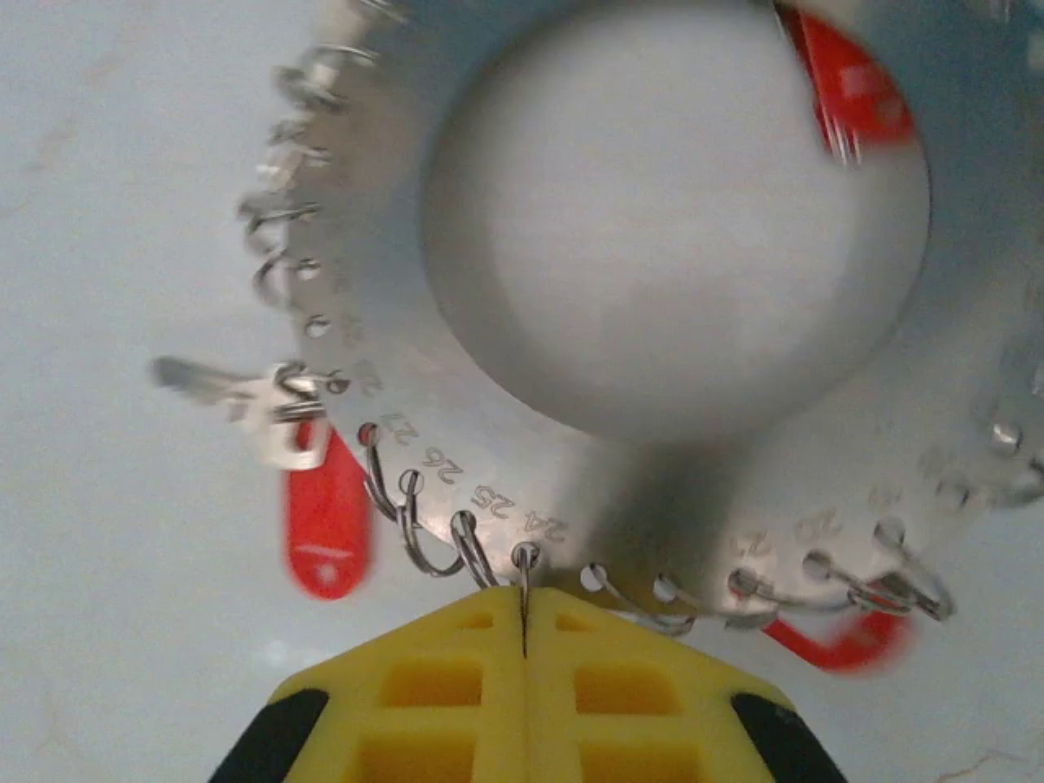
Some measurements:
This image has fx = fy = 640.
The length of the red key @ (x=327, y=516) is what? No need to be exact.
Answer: 4 centimeters
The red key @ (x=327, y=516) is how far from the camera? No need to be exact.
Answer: 15 centimeters
